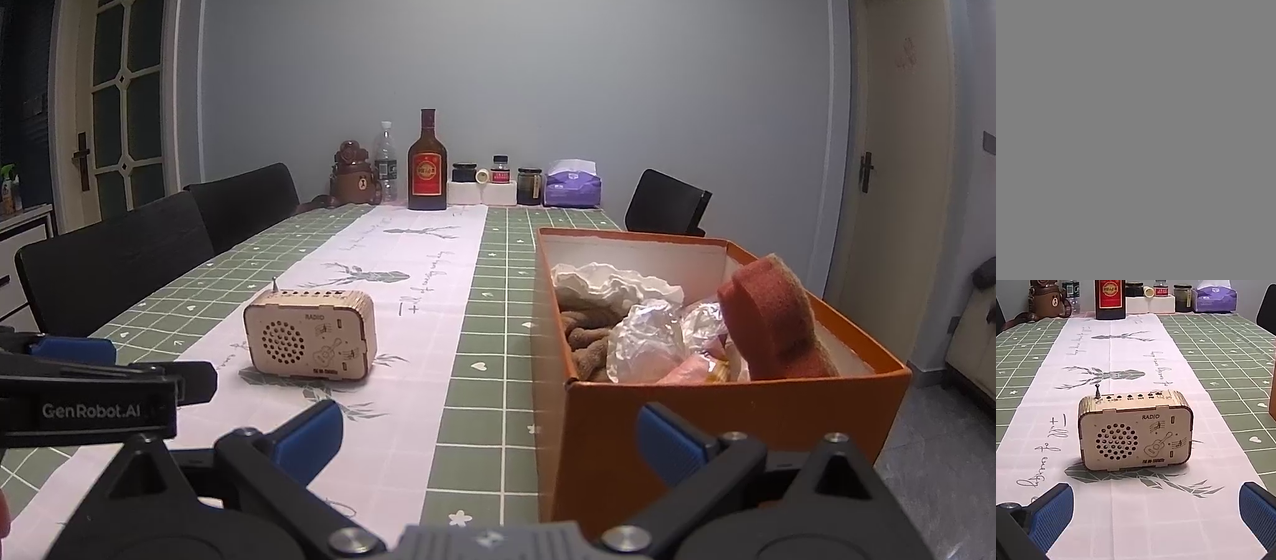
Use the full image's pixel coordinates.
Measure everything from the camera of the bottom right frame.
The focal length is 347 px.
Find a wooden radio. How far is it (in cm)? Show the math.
Location: (1136, 431)
Edges: (1077, 427), (1192, 433)
Size in pixels = √((1192 − 1077)² + (433 − 427)²) = 115 px
True size ≈ 11.7 cm
Depth = focal length × true size / size in pixels = 347 × 11.7 / 115 = 35.3 cm
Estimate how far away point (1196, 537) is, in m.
0.28
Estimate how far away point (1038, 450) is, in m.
0.40
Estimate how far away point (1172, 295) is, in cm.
121.1
